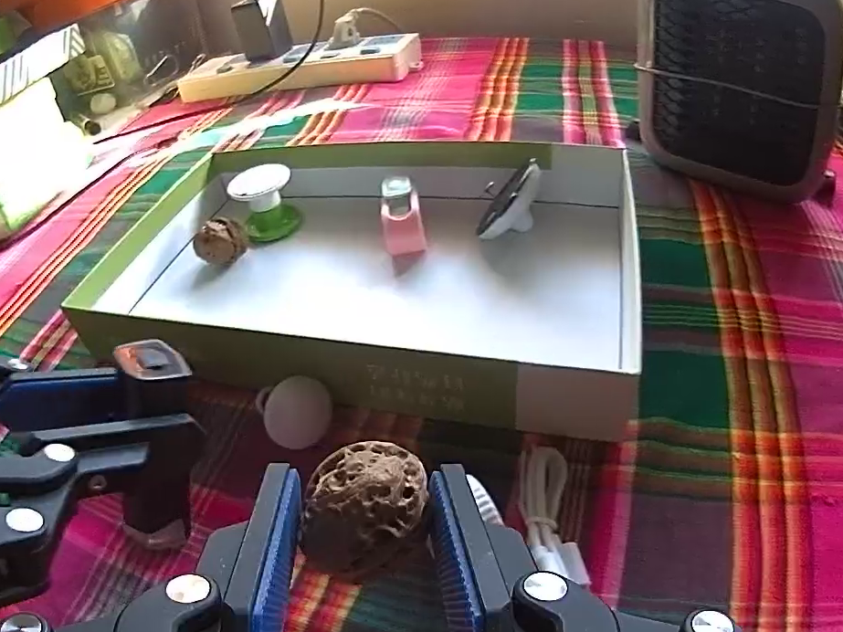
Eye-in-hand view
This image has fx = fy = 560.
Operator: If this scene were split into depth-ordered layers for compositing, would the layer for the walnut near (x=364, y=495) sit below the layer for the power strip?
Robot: no
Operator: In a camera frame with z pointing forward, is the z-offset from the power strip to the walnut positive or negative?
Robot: negative
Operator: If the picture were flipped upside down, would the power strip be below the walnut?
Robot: yes
